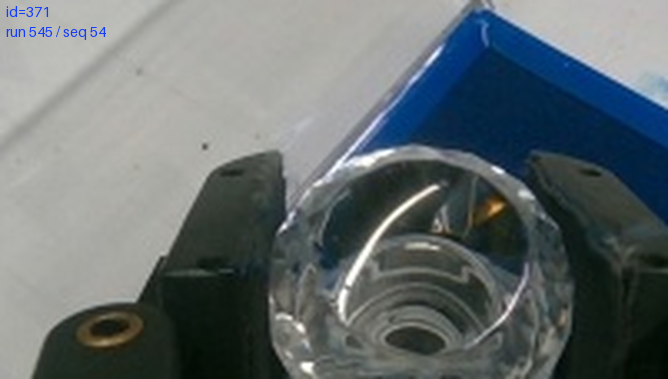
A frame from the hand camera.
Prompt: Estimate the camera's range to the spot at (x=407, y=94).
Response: 17 centimetres

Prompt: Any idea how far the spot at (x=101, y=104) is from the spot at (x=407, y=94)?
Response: 8 centimetres

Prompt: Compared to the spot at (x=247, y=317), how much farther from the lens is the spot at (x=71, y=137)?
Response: 10 centimetres

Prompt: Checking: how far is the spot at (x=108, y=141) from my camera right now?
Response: 18 centimetres

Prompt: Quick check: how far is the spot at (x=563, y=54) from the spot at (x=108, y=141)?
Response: 11 centimetres

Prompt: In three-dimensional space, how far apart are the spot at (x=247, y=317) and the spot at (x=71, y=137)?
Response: 12 centimetres

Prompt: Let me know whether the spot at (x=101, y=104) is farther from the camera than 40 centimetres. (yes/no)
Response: no

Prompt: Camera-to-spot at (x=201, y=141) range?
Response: 18 centimetres

